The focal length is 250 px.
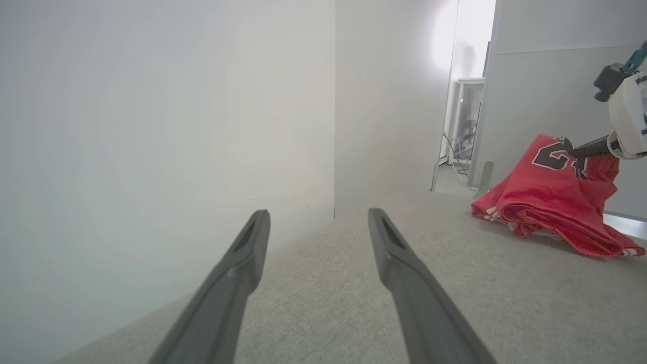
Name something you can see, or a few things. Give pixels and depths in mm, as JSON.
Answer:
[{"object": "garment", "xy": [551, 212], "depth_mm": 298}]

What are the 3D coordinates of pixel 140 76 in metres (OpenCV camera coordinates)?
(-0.225, -0.118, 0.303)

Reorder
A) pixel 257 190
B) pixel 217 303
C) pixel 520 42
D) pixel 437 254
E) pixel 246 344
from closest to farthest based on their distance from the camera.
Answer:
pixel 217 303 < pixel 246 344 < pixel 437 254 < pixel 257 190 < pixel 520 42

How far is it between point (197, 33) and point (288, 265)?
0.335 meters

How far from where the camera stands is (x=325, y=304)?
8.45 inches

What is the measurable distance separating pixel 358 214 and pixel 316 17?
1.322ft

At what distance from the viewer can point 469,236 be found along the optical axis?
0.314 meters

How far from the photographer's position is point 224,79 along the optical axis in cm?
38.6

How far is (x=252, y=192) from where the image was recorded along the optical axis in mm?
464

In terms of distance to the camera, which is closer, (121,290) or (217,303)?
(217,303)

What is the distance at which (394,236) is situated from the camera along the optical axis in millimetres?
83

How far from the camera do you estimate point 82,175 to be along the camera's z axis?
28.1cm

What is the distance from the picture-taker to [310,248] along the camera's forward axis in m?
0.318

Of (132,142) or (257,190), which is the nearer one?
(132,142)

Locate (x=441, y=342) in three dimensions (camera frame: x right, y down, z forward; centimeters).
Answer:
(2.6, 3.8, 5.3)

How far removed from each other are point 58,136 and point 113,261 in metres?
0.167

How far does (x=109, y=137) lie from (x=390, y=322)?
36.4 centimetres

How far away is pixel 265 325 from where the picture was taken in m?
0.199
